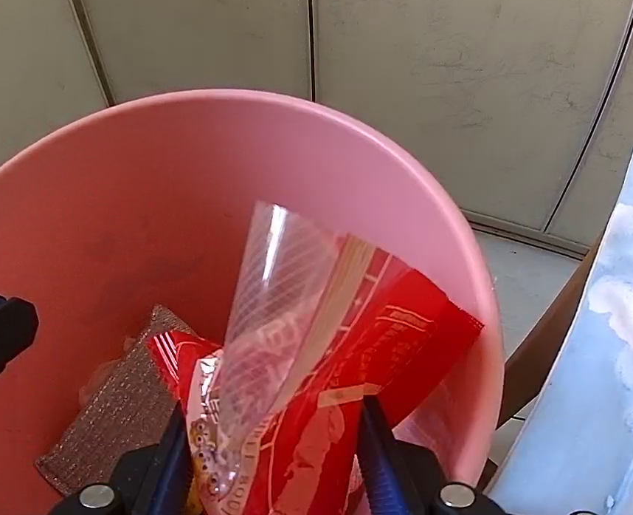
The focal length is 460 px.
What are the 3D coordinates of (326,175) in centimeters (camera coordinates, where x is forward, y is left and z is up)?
(19.3, -0.5, 3.5)

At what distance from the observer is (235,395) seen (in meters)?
0.096

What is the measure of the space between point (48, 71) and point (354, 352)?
2.272ft

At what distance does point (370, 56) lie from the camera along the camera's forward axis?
55.5 centimetres

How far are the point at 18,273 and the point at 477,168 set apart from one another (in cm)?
61.4

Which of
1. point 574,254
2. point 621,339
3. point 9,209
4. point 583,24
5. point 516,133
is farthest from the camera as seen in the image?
point 574,254

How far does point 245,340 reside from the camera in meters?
0.100

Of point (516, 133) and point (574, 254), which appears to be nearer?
point (516, 133)

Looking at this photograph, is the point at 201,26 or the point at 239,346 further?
the point at 201,26

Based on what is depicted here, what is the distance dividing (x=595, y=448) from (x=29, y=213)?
24.3 centimetres

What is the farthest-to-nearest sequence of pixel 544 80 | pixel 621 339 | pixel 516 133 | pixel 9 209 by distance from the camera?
1. pixel 516 133
2. pixel 544 80
3. pixel 9 209
4. pixel 621 339

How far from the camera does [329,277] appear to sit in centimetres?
10.3

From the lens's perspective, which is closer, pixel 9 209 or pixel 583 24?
pixel 9 209

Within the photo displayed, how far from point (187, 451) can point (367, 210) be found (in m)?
0.119

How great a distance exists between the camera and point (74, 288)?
22.6 centimetres

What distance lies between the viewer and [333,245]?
105 millimetres

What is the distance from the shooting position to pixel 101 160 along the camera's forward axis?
19.9 cm

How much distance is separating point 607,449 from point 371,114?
0.587 m

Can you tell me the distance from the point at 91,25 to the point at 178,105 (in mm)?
590

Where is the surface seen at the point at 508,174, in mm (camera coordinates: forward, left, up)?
(633, -289, 128)

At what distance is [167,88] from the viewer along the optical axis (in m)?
0.683

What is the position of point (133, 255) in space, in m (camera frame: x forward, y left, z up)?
(0.245, 0.104, 0.002)

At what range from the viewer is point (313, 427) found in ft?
0.315
